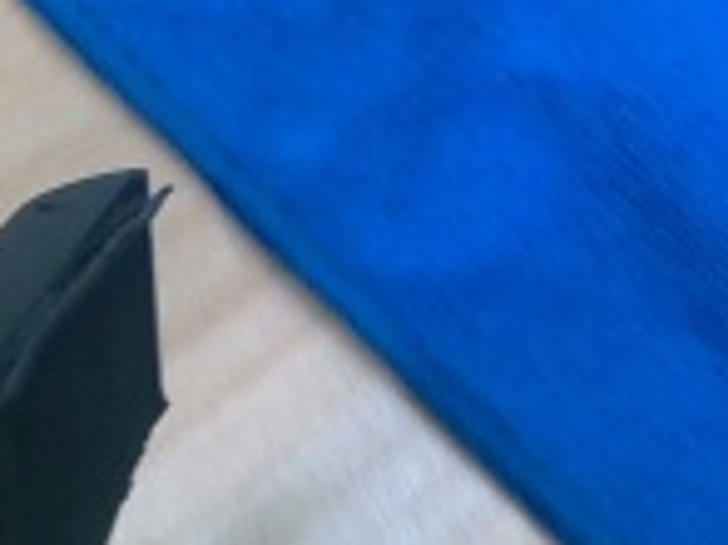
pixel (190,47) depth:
6.9 in
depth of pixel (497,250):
6.2 in
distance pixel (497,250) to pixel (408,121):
1.0 in
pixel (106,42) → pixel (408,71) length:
2.0 in
